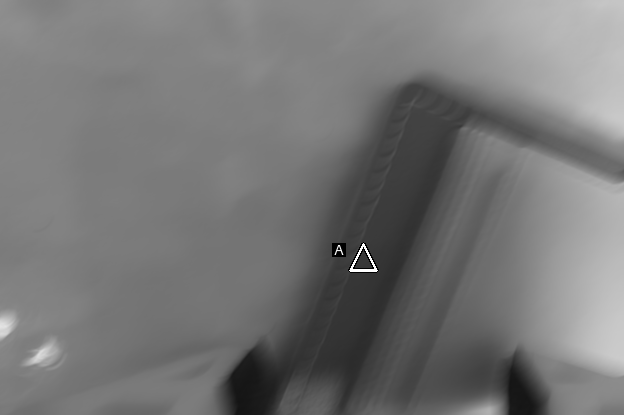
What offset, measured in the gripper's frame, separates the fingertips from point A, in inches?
Left by 0.1 inches; up by 0.8 inches; forward by 0.3 inches.
